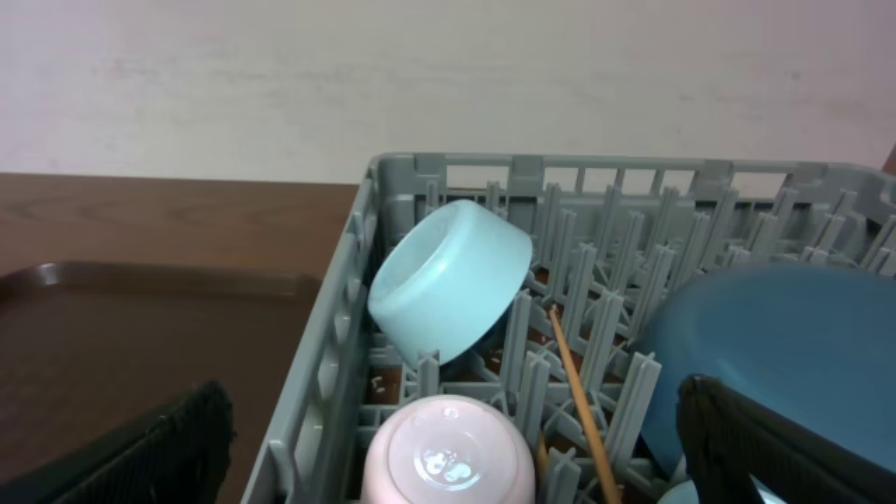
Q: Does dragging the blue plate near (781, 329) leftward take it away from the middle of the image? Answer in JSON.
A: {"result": "no"}
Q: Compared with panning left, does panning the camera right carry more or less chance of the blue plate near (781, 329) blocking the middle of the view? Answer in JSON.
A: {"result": "more"}
